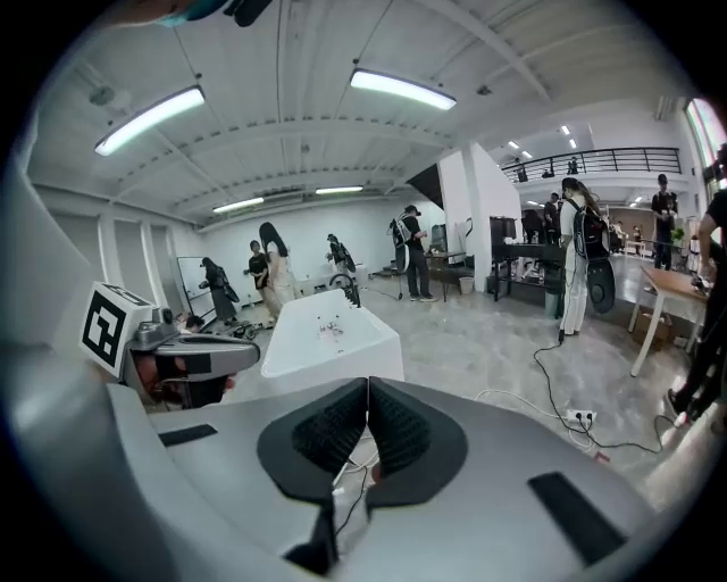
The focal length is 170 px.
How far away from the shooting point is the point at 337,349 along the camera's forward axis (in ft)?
5.59

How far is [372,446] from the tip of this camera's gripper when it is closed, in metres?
1.12

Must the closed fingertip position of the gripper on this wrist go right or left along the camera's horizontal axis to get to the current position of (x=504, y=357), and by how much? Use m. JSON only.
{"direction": "right", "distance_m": 1.253}

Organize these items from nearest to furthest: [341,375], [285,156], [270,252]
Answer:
1. [341,375]
2. [270,252]
3. [285,156]

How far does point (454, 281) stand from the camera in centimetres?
349.4

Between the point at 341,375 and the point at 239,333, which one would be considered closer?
the point at 341,375

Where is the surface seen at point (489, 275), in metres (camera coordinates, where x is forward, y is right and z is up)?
(2.732, 2.221, 0.307)

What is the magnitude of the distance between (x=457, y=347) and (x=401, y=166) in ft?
14.31

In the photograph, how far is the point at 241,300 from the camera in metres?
4.64

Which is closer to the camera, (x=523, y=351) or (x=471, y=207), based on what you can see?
(x=523, y=351)

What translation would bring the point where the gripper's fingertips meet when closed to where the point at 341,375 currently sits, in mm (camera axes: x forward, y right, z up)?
(738, -124, -382)

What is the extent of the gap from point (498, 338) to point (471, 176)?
2.66 metres

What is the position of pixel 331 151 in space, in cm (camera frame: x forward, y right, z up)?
(267.3, -66.0, 264.4)

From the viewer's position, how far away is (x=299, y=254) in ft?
16.06

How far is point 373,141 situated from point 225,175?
9.361ft

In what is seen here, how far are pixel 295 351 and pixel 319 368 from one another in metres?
0.65

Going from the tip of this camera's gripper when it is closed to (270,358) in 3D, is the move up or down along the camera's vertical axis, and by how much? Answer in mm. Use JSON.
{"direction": "down", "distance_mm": 331}

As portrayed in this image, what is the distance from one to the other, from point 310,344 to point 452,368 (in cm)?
143.0

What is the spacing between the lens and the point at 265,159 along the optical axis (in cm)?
237.6

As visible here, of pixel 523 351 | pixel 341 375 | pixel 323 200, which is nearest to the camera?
pixel 341 375

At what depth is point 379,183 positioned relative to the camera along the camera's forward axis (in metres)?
4.50

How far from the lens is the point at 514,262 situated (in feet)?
7.50

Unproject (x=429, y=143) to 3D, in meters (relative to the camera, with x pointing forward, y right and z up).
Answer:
(2.384, 1.124, 2.632)

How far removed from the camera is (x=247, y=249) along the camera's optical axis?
4.39 metres

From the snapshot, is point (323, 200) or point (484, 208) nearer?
point (484, 208)

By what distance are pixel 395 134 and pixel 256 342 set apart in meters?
4.02

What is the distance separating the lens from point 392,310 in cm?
274.0
